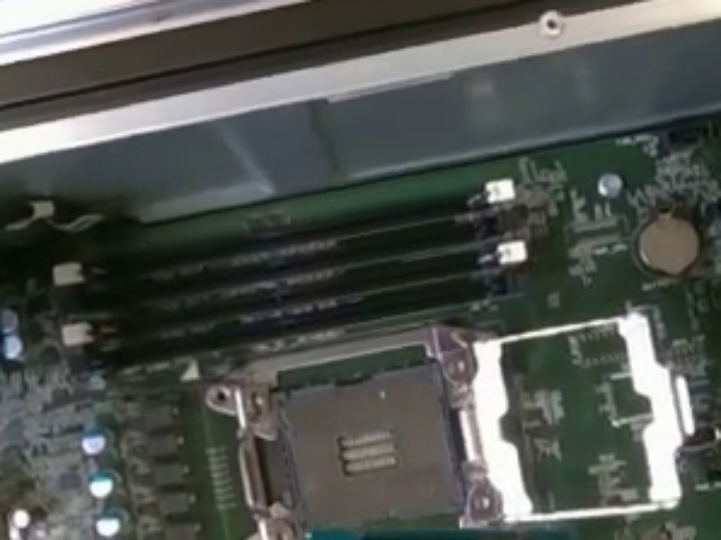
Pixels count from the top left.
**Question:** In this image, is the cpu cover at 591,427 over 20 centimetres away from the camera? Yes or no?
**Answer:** yes

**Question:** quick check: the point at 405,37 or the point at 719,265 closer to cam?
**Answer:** Going with the point at 405,37.

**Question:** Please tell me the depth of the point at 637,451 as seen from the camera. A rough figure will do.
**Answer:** 32 centimetres.

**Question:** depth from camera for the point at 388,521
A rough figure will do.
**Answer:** Looks like 32 centimetres.

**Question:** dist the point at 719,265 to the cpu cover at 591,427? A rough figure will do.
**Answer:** It comes to 7 centimetres.

